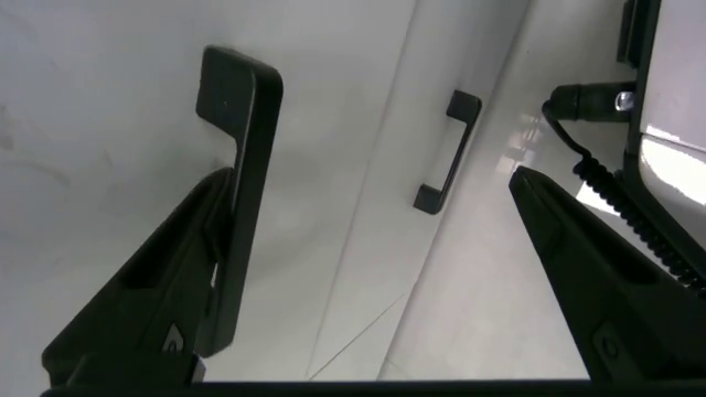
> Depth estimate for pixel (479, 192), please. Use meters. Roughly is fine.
Looks like 0.45m.
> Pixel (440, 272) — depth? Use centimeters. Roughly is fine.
50cm.
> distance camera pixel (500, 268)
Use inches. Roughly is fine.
That's 18in.
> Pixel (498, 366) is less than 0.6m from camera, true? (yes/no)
yes
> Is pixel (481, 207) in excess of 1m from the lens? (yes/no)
no
